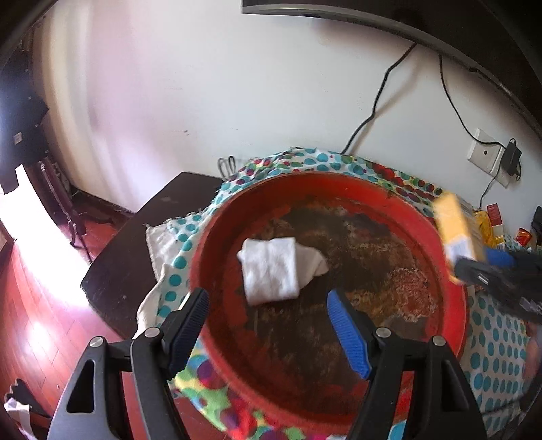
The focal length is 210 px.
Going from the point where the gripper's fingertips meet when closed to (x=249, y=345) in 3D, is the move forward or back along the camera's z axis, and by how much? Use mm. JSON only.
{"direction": "forward", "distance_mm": 37}

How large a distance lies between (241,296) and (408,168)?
1.446ft

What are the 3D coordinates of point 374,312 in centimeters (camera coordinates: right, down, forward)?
(11.5, 8.4, 19.0)

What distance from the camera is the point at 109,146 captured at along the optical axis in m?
0.700

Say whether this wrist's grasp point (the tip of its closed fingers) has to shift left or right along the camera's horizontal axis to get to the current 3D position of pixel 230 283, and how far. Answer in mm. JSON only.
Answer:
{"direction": "left", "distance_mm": 39}

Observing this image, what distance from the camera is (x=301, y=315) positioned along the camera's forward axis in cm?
19.0

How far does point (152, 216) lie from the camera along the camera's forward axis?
48.7 cm

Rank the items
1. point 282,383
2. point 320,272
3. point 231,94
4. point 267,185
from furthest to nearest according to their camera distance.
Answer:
point 231,94 > point 267,185 > point 320,272 > point 282,383

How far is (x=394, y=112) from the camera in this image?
312mm

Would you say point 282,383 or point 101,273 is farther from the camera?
point 101,273

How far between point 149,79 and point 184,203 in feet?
1.386

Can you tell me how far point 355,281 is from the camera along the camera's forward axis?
0.217m

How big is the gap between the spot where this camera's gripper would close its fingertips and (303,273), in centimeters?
6.5

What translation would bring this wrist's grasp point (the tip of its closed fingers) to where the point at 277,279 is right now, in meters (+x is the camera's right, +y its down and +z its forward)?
(0.009, 0.006, 0.051)

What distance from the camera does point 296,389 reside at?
141 millimetres

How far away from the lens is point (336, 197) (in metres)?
0.316

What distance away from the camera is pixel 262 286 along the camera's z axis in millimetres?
181

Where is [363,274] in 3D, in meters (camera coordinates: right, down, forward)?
(0.113, 0.049, 0.224)

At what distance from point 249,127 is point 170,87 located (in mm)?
278

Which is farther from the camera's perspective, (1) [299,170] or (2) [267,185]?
(1) [299,170]

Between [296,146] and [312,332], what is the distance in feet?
1.344

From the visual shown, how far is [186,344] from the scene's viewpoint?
2.93 inches

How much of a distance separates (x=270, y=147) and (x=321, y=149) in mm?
126

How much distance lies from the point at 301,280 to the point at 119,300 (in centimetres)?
37.0

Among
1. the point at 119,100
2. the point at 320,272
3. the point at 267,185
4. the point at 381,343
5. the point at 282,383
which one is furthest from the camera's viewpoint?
the point at 119,100

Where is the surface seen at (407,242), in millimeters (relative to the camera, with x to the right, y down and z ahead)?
(207, 13, 259)

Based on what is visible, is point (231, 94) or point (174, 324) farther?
point (231, 94)
